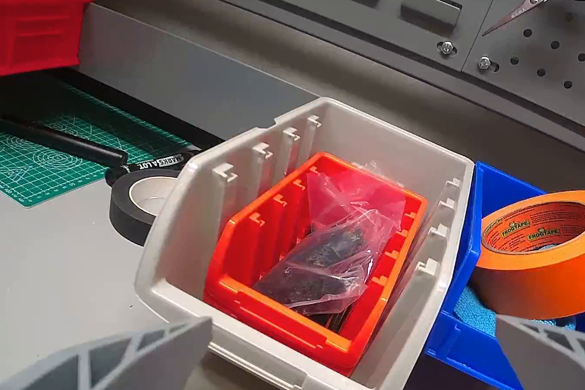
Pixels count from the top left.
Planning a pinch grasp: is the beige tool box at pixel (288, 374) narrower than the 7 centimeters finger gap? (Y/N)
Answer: N
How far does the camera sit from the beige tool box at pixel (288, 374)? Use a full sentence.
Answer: The distance from the camera to the beige tool box at pixel (288, 374) is 21.2 centimeters.
